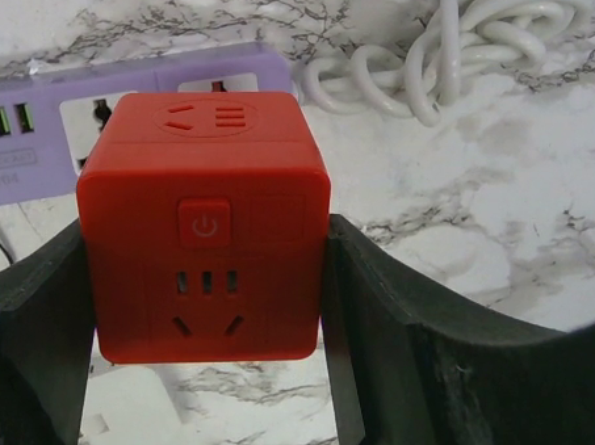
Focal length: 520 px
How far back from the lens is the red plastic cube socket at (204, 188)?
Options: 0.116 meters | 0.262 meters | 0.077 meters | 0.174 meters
0.116 meters
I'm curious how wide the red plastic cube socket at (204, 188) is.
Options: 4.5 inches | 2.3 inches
2.3 inches
